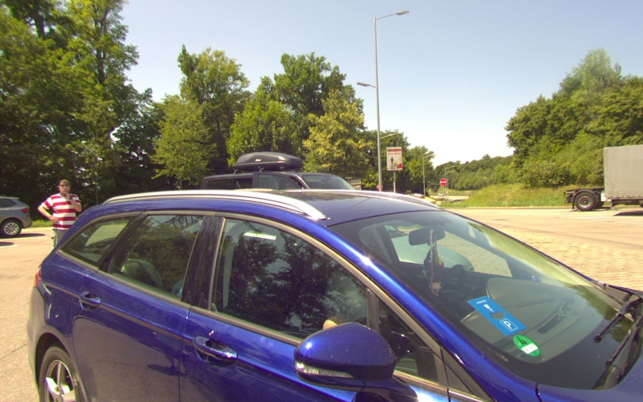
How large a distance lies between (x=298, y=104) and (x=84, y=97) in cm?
4377

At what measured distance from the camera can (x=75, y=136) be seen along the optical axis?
3097 centimetres

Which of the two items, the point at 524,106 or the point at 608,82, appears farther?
the point at 524,106

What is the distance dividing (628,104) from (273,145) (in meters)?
29.4

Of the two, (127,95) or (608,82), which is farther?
(608,82)

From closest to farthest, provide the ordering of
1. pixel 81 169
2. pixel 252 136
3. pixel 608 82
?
pixel 81 169 → pixel 252 136 → pixel 608 82

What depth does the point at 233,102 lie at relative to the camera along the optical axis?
53.9m

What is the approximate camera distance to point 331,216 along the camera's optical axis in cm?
258

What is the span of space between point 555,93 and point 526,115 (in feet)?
19.5

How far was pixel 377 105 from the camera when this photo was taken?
27060 millimetres

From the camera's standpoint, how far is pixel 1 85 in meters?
25.0

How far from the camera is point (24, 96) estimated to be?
966 inches

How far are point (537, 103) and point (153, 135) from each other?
1599 inches

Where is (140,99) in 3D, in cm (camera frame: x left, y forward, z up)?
(1780, 4204, 971)

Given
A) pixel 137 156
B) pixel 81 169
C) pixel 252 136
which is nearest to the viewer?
pixel 81 169

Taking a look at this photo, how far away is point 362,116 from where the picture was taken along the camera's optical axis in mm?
24060

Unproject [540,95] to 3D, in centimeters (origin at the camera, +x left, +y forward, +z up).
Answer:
(-2424, 4821, 1132)

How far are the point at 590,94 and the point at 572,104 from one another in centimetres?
269

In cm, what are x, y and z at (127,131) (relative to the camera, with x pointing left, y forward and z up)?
(1729, 3819, 602)

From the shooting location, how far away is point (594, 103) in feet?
148

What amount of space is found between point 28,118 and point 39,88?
3.89 metres

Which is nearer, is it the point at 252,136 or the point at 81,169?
the point at 81,169

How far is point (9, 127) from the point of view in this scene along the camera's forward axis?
2533cm
